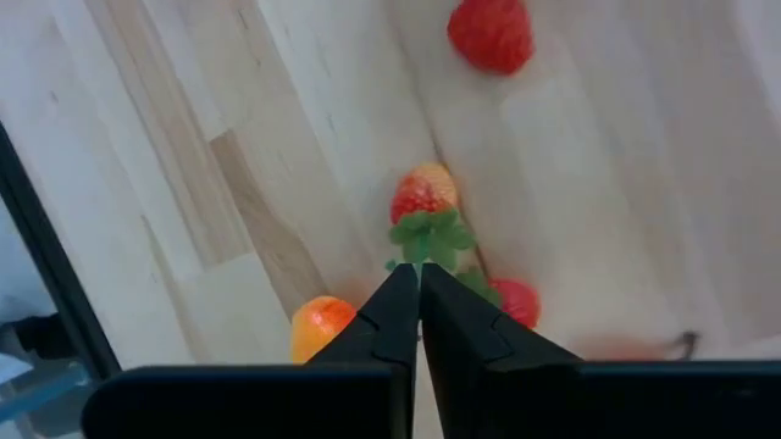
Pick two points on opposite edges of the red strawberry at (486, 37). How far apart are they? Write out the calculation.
Real span ≈ 2.5 cm
Opposite edges: (449, 37), (532, 37)
Span in the image = 532 − 449 = 83 px
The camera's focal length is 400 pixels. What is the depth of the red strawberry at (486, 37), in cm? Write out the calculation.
Distance from the camera = focal length × real span / span in the image = 400 × 2.5 / 83 = 12.0 cm
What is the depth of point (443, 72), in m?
0.13
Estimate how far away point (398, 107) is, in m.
0.14
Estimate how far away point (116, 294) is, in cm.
18.5
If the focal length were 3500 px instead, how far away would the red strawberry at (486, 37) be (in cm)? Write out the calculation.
Distance from the camera = focal length × real span / span in the image = 3500 × 2.5 / 83 = 105.4 cm
